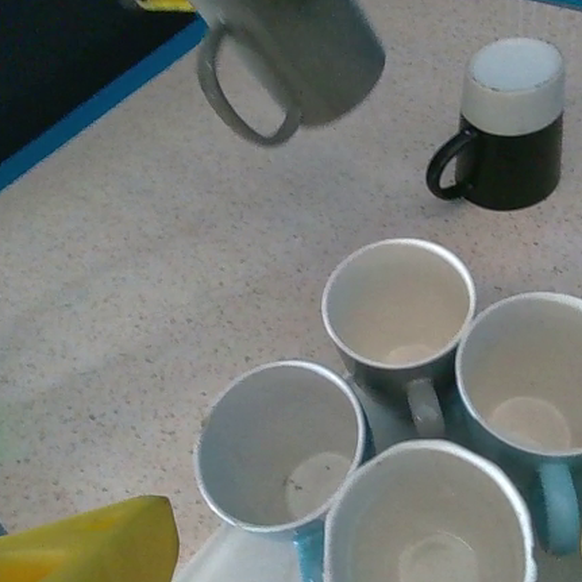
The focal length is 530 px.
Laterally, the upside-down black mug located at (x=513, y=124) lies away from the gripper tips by 98 mm to the right.
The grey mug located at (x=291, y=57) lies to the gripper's left.
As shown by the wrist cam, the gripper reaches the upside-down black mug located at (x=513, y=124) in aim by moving up.
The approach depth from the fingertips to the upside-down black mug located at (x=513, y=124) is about 327 mm.
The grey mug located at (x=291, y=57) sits 290 mm from the camera.
